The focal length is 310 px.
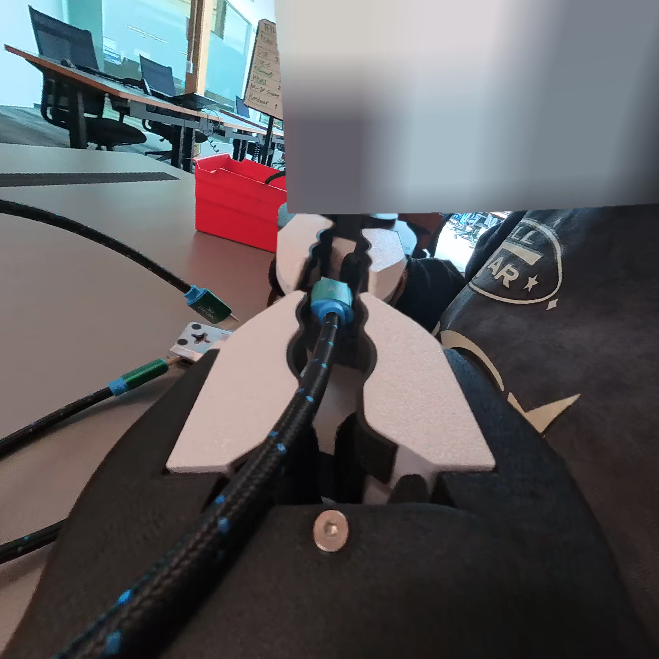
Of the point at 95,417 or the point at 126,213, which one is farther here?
the point at 126,213

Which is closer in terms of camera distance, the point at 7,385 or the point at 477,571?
the point at 477,571

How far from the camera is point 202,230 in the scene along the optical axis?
0.483 meters

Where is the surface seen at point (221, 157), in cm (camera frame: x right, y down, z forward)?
(-19.4, -31.0, 54.5)

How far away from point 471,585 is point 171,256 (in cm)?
42.5

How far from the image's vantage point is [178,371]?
0.236m

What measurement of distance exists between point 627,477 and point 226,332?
258 mm

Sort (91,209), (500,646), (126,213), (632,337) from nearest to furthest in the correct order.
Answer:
(500,646)
(632,337)
(91,209)
(126,213)

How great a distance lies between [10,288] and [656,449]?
1.363 feet

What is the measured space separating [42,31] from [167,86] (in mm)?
1434

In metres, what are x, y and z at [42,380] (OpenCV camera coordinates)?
(-0.180, 0.032, 0.196)

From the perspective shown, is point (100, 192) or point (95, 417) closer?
point (95, 417)

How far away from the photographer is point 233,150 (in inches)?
155.29

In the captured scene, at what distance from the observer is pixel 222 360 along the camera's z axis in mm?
91

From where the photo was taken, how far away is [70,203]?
420 mm

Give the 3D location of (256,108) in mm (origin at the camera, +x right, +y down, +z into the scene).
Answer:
(-333, -1010, 1369)

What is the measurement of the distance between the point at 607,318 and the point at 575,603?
16.9 cm

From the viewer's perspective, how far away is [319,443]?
0.224m

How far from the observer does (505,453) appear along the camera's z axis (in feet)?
0.214

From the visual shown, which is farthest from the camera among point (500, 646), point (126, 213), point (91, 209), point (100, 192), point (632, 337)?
point (100, 192)

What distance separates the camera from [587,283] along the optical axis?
178 millimetres

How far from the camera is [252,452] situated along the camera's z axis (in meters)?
0.067

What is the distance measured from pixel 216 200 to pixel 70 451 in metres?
0.384
